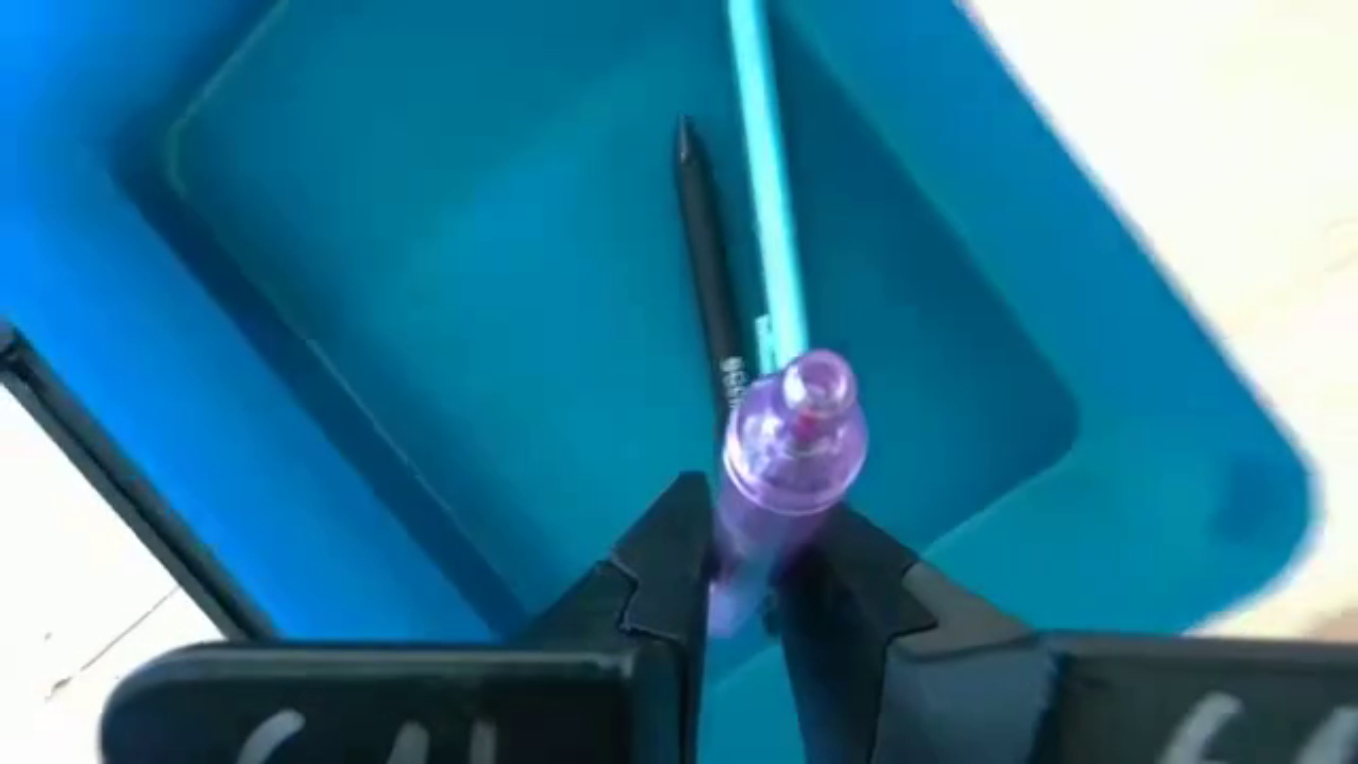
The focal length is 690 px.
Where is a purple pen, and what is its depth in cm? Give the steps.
Pixel: (794, 448)
Edges: (722, 455), (818, 528)
Size in the image = sqrt((818 - 722)^2 + (528 - 455)^2) = 121 px
Physical size ≈ 1.4 cm
Distance = focal length * physical size / size in the image = 690 * 1.4 / 121 = 8.0 cm
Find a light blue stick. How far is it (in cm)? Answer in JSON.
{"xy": [771, 192], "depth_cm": 17.9}
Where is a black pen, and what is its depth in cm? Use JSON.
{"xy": [694, 181], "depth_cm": 18.2}
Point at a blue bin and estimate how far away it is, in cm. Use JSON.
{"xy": [346, 289], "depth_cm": 20.6}
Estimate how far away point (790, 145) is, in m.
0.182
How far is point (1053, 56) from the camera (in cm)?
17.1
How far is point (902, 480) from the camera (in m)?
0.195
